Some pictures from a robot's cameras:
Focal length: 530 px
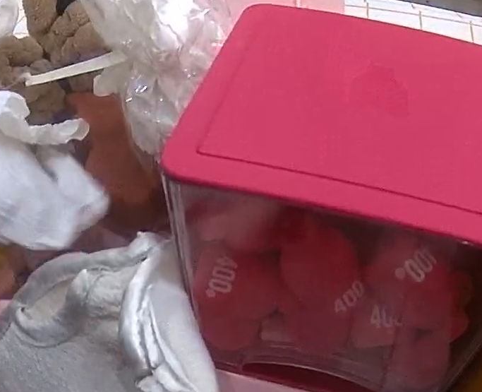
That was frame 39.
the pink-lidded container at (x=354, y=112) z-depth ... 6.8 in.
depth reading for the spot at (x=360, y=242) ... 6.5 in.
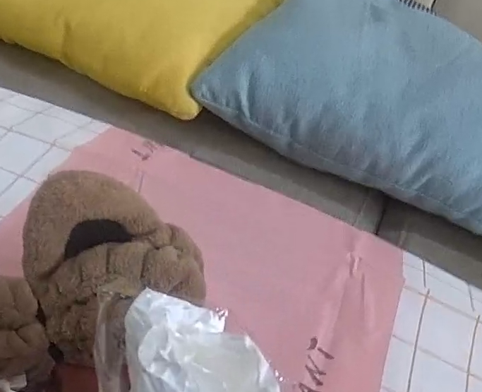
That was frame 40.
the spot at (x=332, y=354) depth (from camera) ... 13.5 in.
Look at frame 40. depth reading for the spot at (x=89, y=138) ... 18.6 in.
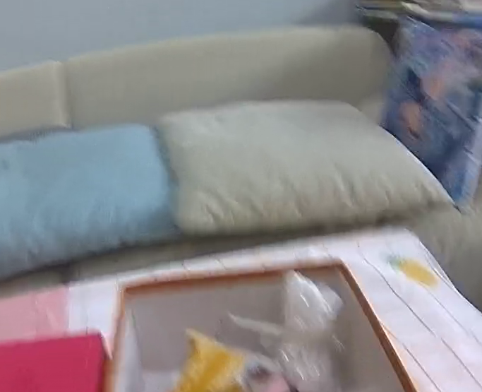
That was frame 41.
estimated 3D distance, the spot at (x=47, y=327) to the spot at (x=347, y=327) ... 15.0 in.
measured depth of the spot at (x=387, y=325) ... 23.4 in.
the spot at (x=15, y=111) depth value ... 53.7 in.
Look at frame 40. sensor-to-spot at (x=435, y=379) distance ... 13.7 in.
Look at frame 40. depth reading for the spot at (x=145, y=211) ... 10.0 in.
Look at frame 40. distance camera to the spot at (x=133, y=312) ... 5.8 in.
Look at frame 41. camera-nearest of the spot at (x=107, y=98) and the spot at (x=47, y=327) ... The spot at (x=47, y=327).
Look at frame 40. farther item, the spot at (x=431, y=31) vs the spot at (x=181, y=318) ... The spot at (x=431, y=31).
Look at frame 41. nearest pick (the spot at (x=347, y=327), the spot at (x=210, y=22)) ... The spot at (x=347, y=327).
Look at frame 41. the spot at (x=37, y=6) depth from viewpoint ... 57.6 in.
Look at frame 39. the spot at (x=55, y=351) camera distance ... 6.0 in.
